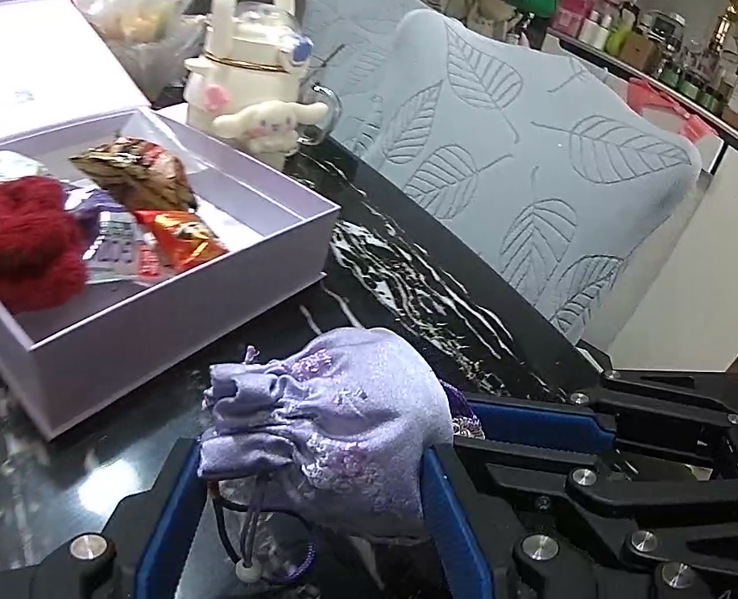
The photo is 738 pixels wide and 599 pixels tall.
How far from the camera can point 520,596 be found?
0.068 meters

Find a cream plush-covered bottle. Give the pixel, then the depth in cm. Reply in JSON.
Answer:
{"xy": [251, 76], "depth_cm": 35.0}

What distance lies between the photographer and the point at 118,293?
245 millimetres

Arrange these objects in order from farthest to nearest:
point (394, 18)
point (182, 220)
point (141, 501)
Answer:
point (394, 18) > point (182, 220) > point (141, 501)

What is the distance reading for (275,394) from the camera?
107 mm

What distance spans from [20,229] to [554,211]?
0.514 m

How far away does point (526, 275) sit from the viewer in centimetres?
54.5

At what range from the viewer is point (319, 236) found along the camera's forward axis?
1.063 ft

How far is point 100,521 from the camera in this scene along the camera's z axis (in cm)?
17.1

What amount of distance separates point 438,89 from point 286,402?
0.604 metres

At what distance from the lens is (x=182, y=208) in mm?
326

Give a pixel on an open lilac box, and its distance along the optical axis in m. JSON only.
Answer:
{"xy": [231, 294], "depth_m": 0.268}

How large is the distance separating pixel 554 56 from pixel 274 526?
64.6cm

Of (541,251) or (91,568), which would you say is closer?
(91,568)

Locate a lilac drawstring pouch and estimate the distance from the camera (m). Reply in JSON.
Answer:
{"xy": [328, 431], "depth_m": 0.106}

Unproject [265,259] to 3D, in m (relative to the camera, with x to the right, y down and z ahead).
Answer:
(-0.059, -0.023, 0.280)

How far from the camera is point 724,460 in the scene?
13.5 centimetres

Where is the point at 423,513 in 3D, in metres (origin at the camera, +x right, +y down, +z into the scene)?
(0.014, 0.052, 0.113)

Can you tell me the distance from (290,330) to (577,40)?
68.25 inches

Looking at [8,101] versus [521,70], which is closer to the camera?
[8,101]
